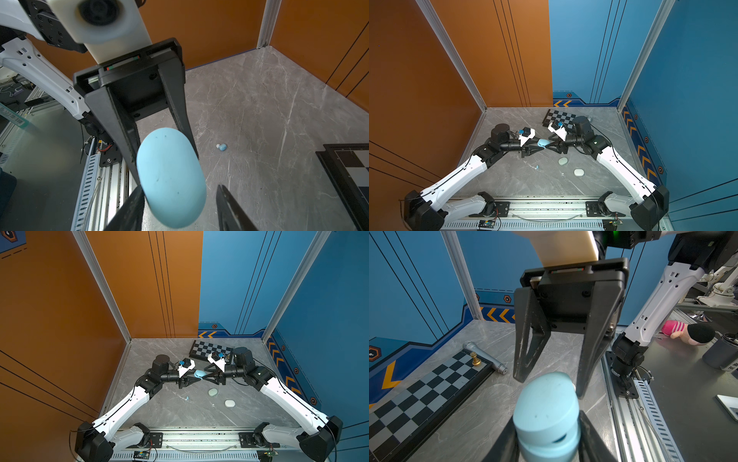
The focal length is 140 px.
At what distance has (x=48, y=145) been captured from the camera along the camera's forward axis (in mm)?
533

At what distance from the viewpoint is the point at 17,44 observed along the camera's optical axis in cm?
29.1

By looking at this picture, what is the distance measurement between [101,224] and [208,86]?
1.745 ft

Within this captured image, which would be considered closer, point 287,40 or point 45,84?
point 45,84

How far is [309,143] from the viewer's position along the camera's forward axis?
397mm

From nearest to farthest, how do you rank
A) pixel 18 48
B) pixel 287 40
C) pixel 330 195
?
pixel 18 48 < pixel 330 195 < pixel 287 40

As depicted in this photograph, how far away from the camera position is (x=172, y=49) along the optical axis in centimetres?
13.9

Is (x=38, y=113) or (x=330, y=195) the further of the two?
(x=38, y=113)

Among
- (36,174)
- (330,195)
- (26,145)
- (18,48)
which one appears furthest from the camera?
(26,145)

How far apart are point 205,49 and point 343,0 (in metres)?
0.459

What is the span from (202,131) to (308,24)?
54.4 cm

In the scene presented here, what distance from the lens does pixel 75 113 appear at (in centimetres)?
36.7

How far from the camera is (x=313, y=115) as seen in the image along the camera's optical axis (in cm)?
44.5

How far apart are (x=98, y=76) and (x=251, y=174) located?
1.276 ft

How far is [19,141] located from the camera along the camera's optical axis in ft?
1.870

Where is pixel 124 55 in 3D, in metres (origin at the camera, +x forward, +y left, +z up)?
(0.130, 0.057, 0.052)

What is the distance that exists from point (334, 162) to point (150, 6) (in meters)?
0.698

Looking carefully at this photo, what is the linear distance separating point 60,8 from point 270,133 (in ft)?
1.607

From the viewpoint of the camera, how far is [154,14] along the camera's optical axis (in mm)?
549

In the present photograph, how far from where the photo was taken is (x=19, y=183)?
0.454 m

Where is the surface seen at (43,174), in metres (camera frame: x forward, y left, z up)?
(0.461, 0.462, -0.181)

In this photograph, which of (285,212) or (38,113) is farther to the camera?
(38,113)

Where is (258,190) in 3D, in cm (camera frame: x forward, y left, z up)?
(34.8, -17.5, -16.5)
